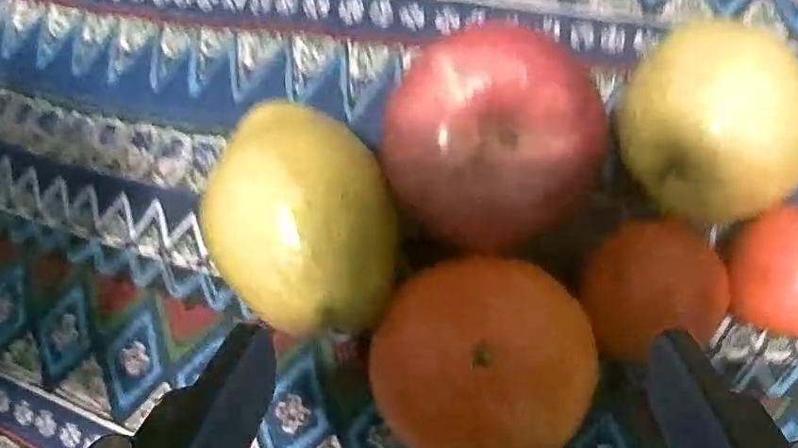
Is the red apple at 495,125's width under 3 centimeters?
no
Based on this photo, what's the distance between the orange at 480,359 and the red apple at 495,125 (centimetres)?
6.4
